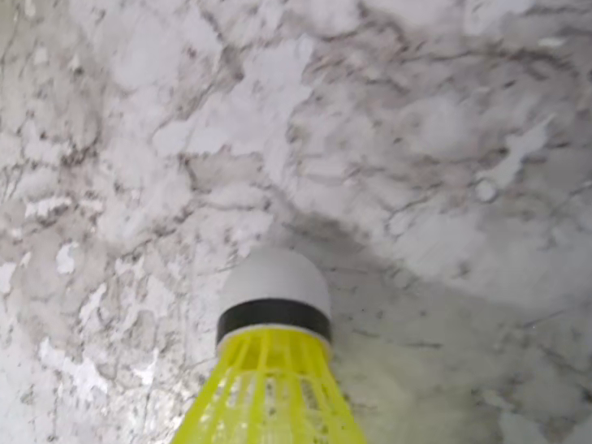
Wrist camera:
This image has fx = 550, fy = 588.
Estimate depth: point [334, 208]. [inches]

5.5 inches from the camera.

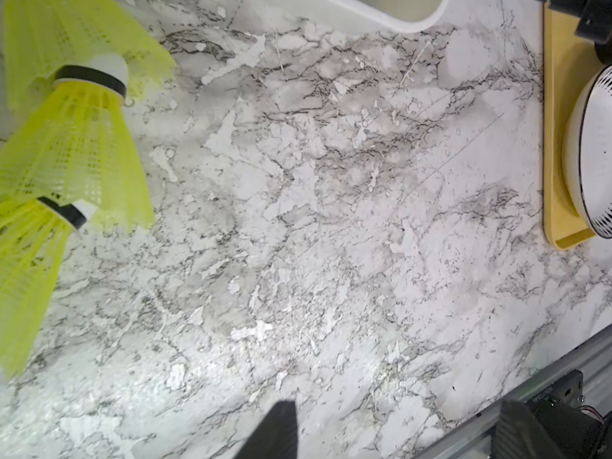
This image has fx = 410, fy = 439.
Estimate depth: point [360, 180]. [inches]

12.0 inches from the camera.

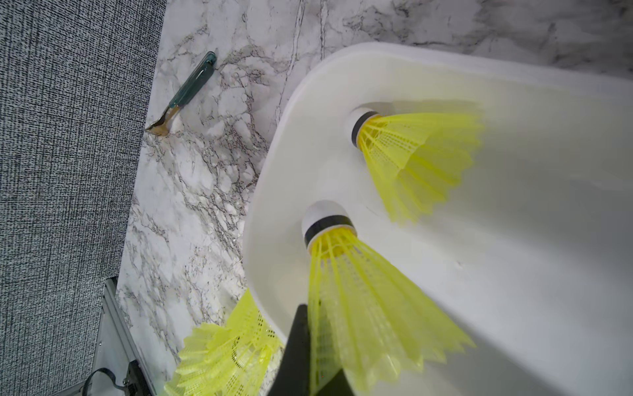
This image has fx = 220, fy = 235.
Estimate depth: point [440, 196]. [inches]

5.7 inches from the camera.

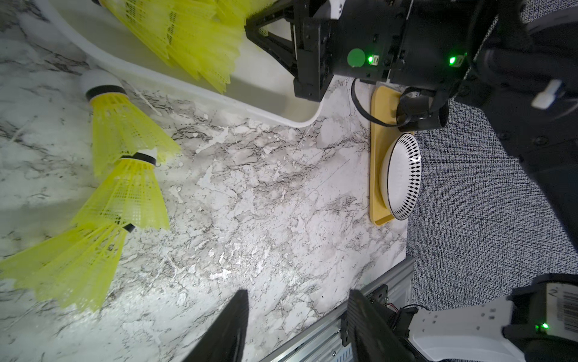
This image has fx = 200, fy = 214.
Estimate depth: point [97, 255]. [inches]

6.0 inches from the camera.

